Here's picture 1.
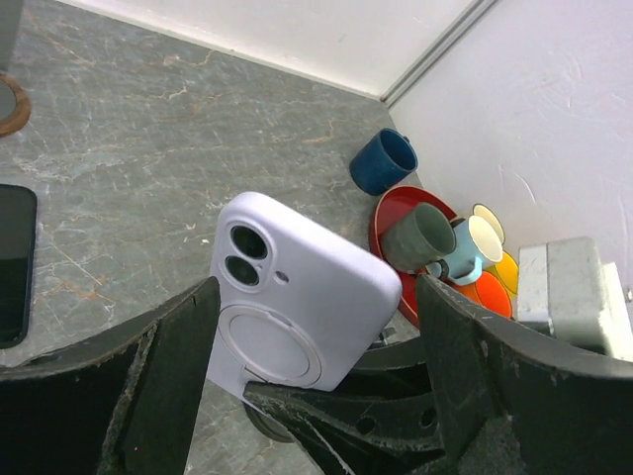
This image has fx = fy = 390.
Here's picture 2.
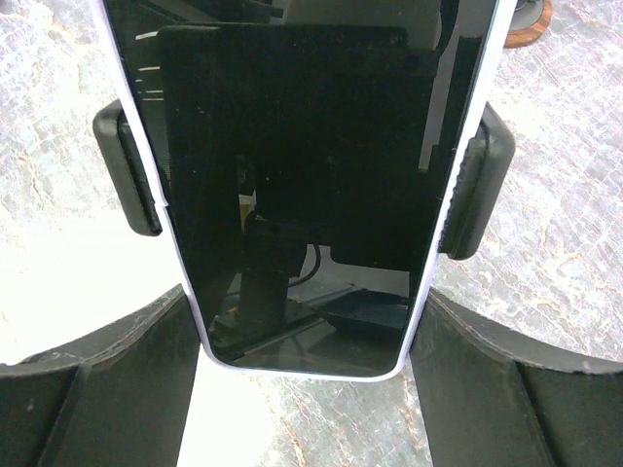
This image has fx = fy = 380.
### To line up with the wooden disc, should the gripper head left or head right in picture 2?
right

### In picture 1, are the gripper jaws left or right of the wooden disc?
right

